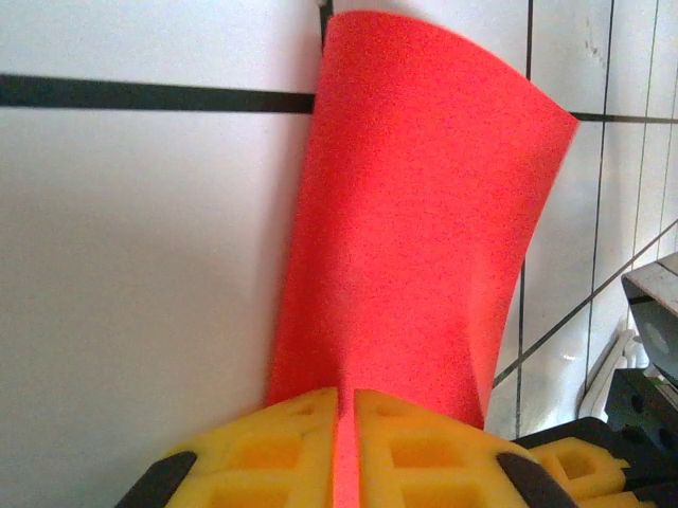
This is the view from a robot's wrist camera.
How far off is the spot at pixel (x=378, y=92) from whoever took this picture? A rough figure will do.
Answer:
0.08 m.
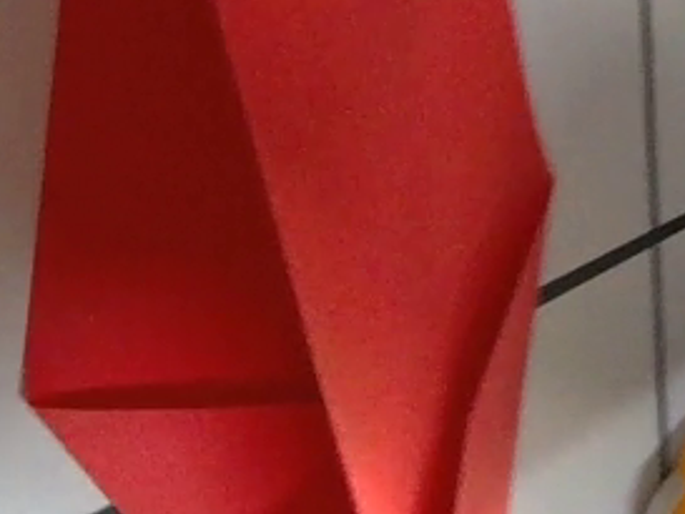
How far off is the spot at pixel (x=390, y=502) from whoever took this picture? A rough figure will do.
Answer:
0.13 m.
